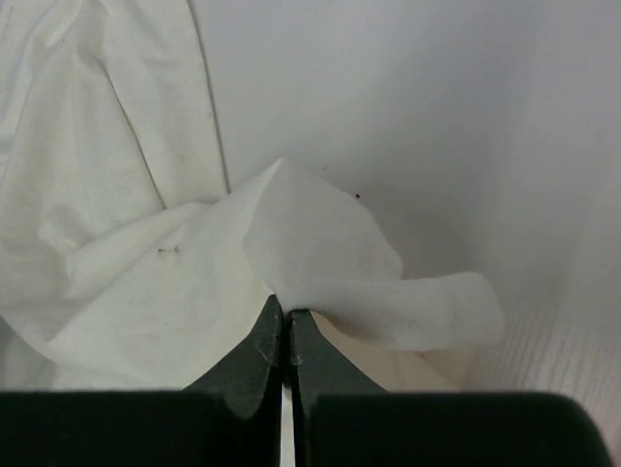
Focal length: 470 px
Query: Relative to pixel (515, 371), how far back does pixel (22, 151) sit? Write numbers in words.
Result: thirteen centimetres
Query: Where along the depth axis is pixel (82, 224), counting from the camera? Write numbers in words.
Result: thirty-eight centimetres
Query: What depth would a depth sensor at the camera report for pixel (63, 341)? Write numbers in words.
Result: thirty-two centimetres
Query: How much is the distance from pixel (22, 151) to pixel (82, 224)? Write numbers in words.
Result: nine centimetres
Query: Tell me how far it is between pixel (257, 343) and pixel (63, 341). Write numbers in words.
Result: twenty-eight centimetres
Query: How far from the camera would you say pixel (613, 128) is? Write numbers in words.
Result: twenty-six centimetres
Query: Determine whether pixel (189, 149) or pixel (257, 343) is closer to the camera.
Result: pixel (257, 343)
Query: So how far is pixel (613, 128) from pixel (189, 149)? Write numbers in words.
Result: twenty-seven centimetres
